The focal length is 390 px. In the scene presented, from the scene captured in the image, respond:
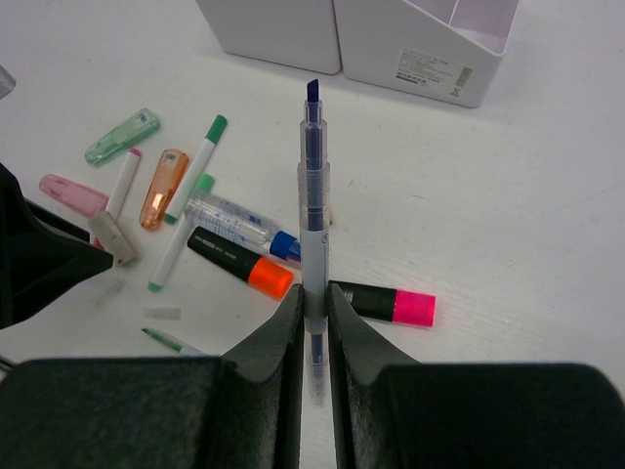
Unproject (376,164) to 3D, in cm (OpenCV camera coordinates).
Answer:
(5.3, -7.2, 36.6)

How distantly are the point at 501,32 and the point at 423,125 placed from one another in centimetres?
10.0

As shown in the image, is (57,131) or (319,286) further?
(57,131)

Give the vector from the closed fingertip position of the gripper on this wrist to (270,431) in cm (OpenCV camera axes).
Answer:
(-0.6, 1.1, -9.2)

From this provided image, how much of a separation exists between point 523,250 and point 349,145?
0.185 m

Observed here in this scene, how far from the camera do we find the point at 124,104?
425 mm

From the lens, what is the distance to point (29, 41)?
47.2cm

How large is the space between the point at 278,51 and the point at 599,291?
0.367 metres

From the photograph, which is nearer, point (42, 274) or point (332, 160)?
point (42, 274)

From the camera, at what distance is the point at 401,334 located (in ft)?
1.045

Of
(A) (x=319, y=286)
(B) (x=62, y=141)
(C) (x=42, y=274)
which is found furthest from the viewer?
(B) (x=62, y=141)

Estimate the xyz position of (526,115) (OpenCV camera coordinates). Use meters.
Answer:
(0.196, -0.118, 0.362)

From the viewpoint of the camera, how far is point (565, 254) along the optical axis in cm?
32.1

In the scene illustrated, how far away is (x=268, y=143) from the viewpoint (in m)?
0.388

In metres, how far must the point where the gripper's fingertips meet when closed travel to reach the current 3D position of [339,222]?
0.208

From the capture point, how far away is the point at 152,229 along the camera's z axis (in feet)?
1.221

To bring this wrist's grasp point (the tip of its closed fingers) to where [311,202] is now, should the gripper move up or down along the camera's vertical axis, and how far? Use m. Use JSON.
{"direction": "up", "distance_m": 0.029}

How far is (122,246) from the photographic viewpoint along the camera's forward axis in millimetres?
359

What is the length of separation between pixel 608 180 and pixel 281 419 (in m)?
0.382

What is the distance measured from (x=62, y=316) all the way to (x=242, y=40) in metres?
0.325

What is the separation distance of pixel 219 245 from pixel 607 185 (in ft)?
1.143

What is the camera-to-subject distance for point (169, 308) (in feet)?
1.149

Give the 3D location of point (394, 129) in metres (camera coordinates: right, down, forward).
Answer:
(0.072, -0.108, 0.375)

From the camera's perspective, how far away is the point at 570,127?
1.158ft

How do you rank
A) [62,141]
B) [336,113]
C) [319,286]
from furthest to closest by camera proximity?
[62,141] > [336,113] > [319,286]

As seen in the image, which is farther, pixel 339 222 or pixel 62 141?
pixel 62 141

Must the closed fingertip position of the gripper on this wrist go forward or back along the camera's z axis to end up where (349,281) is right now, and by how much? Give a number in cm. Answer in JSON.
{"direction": "forward", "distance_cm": 18.8}
